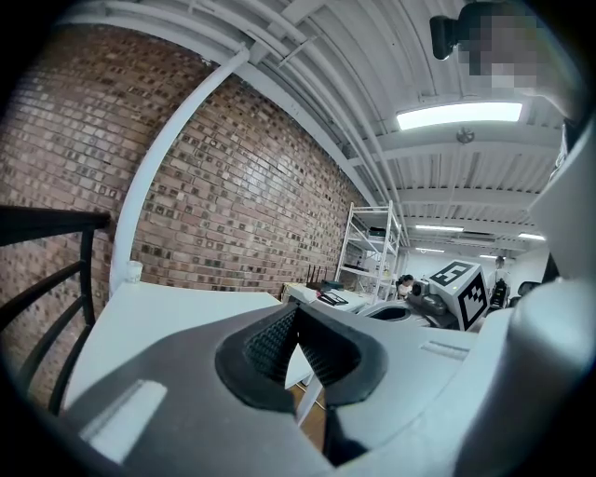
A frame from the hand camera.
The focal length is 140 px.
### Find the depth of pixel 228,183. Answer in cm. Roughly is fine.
91 centimeters

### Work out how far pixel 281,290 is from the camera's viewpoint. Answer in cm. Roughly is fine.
136 centimeters

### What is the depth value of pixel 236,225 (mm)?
987 millimeters

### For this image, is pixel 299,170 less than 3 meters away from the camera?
yes

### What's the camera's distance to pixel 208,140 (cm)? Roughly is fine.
75 centimeters

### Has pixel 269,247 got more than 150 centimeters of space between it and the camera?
no

